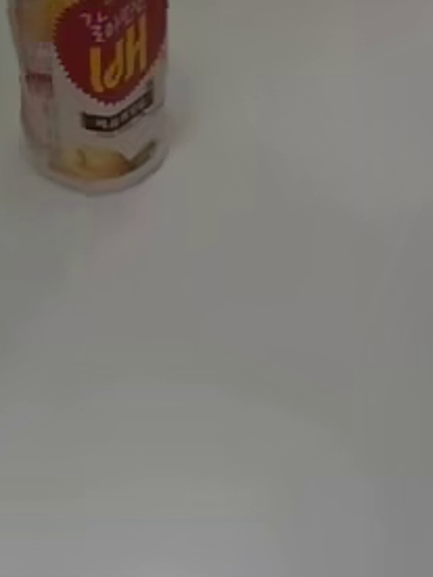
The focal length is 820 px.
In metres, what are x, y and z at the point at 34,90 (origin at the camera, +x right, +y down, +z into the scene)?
(-0.075, -0.082, 0.332)

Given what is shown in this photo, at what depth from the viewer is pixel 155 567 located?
0.944 feet

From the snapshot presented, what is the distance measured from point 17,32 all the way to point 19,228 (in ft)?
0.288

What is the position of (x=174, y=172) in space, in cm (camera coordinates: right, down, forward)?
(-2.0, -5.5, 38.1)

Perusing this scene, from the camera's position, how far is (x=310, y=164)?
38.8 cm

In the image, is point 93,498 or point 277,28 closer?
point 93,498

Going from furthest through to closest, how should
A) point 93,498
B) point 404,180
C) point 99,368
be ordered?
point 404,180, point 99,368, point 93,498

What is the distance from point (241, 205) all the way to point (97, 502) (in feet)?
0.480

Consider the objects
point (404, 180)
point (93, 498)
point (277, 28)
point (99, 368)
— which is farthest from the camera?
point (277, 28)

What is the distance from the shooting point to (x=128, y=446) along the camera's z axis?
1.015 feet

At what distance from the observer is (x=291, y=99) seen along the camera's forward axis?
412 millimetres

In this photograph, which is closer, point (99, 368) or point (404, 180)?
point (99, 368)

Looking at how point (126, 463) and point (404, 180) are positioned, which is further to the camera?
point (404, 180)

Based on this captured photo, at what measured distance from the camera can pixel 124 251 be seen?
35.6 cm

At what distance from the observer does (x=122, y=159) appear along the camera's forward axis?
359mm

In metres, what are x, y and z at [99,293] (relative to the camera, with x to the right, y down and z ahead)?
(-0.049, 0.002, 0.343)

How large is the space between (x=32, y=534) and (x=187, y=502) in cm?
5.5

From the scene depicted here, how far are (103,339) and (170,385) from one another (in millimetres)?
34

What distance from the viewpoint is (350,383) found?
0.328 meters

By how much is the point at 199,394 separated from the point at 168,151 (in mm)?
126

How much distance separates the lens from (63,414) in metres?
0.314

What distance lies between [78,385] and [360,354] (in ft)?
0.369

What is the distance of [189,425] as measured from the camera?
0.315 metres
